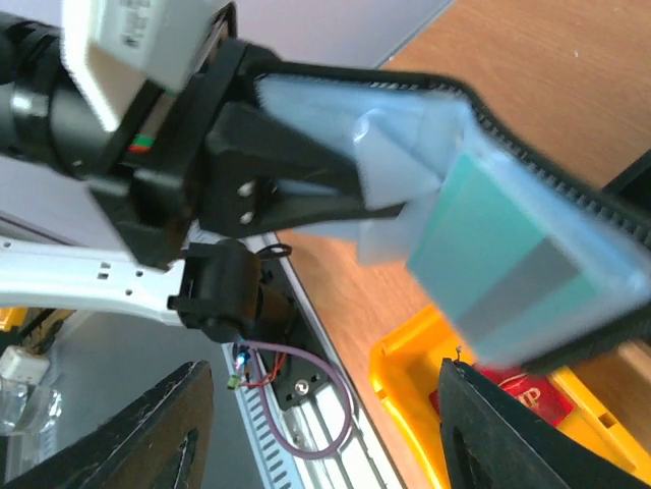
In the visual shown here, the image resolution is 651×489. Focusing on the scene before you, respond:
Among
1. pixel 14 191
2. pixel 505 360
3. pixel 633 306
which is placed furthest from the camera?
pixel 14 191

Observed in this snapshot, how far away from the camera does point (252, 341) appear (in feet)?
1.404

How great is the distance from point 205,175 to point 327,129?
4.5 cm

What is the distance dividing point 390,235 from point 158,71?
0.114m

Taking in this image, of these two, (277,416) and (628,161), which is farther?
(277,416)

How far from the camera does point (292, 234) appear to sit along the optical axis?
527 mm

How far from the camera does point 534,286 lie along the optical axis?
0.117m

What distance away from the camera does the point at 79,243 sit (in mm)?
664

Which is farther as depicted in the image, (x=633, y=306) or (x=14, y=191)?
(x=14, y=191)

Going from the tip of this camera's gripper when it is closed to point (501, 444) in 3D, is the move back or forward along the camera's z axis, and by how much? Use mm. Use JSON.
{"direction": "back", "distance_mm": 30}

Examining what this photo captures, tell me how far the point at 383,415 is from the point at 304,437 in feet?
0.290

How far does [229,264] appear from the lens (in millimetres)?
368

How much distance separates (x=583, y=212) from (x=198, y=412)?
0.346 feet

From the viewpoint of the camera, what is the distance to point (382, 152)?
13.1 cm

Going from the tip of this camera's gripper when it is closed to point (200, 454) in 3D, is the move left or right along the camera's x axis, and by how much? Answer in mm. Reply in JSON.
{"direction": "left", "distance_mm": 29}

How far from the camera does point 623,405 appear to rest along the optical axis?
288 mm

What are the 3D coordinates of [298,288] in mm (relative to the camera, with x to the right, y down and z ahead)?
(-29, 57, 483)

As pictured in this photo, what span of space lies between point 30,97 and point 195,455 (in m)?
0.133

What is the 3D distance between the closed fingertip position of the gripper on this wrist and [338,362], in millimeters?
336

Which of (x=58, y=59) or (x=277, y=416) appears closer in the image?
(x=58, y=59)

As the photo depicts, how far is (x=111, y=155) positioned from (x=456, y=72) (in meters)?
0.477

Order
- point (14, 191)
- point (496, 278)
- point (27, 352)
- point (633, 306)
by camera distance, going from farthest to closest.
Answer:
point (27, 352)
point (14, 191)
point (496, 278)
point (633, 306)

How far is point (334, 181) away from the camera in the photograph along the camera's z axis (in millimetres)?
149

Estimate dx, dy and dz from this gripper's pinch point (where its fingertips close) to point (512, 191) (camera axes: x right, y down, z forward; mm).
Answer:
(52, -48, 15)

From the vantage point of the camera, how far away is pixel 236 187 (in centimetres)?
14.7

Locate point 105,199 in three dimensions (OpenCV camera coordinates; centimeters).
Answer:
(-6.6, -1.3, 12.0)

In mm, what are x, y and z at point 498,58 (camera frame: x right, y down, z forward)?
(209, -217, 470)
